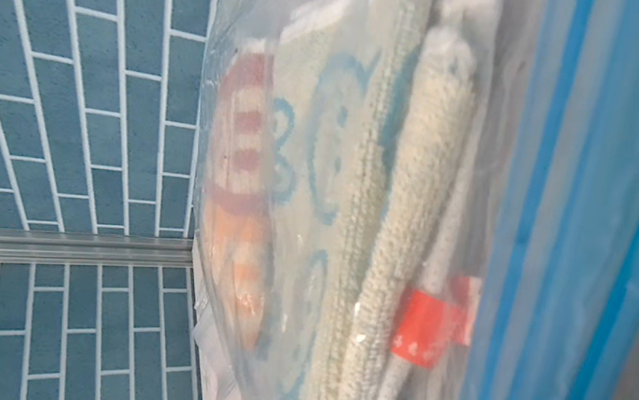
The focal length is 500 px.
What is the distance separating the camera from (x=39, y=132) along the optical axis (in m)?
0.701

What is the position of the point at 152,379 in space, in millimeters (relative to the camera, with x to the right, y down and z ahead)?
(-239, 248, 767)

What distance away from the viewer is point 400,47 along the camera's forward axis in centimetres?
13.3

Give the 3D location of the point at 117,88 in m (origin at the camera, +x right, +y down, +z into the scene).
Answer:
(-0.218, -0.107, 0.665)

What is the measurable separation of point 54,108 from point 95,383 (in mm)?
338

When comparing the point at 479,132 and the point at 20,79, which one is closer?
the point at 479,132

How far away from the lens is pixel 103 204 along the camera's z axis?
81.6cm

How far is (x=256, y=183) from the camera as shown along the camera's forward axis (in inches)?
11.54

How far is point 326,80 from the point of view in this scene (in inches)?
7.48

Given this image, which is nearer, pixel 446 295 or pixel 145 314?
pixel 446 295

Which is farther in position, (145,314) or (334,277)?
(145,314)

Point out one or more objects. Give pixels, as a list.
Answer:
- blue zip strip [576,236]

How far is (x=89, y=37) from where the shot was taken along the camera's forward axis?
0.616 m

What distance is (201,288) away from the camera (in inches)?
28.27

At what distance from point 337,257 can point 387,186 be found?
0.97 inches

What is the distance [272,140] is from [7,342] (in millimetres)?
670

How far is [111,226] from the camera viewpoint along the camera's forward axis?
85.7 centimetres

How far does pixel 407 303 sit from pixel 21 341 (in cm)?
78.6
